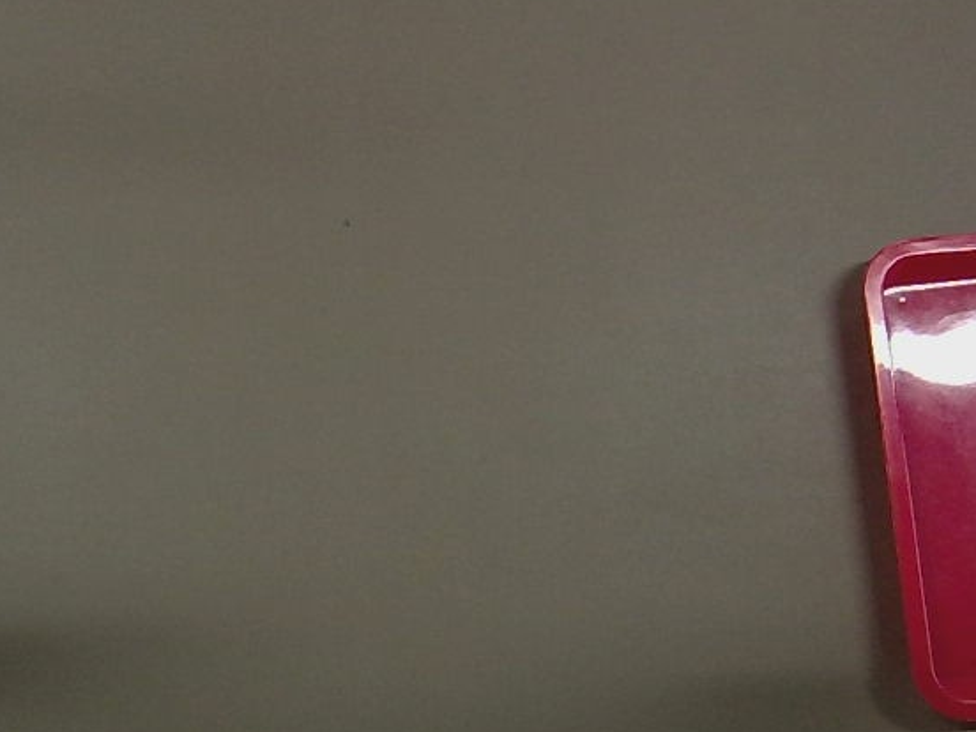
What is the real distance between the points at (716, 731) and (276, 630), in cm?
31.3
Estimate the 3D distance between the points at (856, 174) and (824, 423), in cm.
18.7
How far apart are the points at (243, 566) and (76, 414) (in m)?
0.16
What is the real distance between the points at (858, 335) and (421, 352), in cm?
31.2
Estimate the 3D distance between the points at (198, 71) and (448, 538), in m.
0.39
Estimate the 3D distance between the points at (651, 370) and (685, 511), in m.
0.10
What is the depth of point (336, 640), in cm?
84.8
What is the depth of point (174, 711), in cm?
83.9
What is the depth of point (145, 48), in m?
0.89
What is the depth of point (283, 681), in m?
0.84
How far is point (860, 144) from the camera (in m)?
0.88
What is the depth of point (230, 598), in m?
0.85
